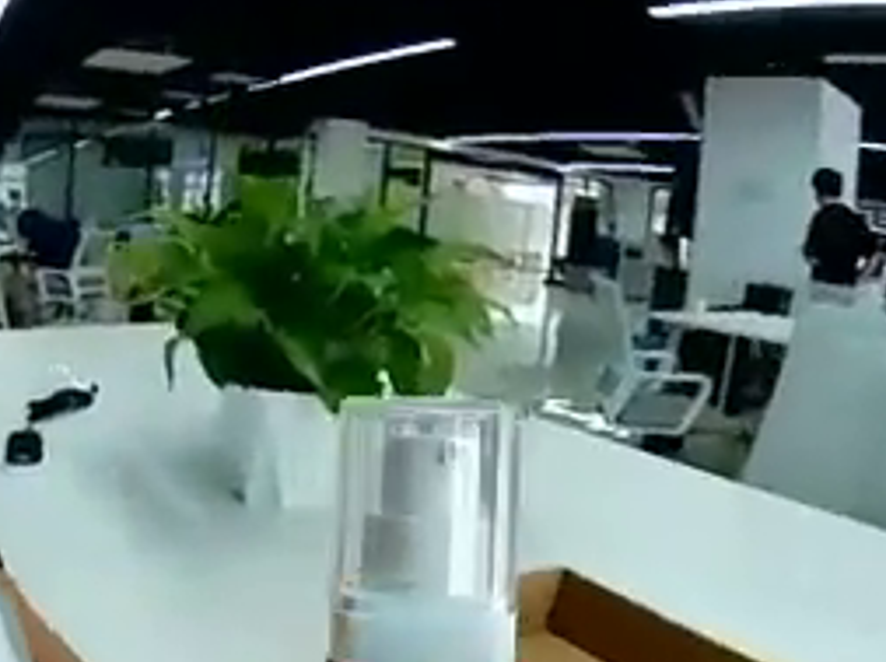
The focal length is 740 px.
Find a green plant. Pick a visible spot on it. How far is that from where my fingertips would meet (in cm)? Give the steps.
Where the fingertips would meet: pixel (450, 659), depth ~ 12.8 cm
Green plant: pixel (320, 299), depth ~ 67.3 cm
Ahead = object depth - fingertip depth = 67.3 - 12.8 = 54.5 cm
Right of the fingertips ~ -7.4 cm
Down from the fingertips ~ -11.0 cm
Distance = sqrt(ahead**2 + right**2 + down**2) = sqrt(54.5**2 + (-7.4)**2 + (-11.0)**2) = 56.1 cm
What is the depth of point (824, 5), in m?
2.985
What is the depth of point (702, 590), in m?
0.603
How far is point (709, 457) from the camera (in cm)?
298.3
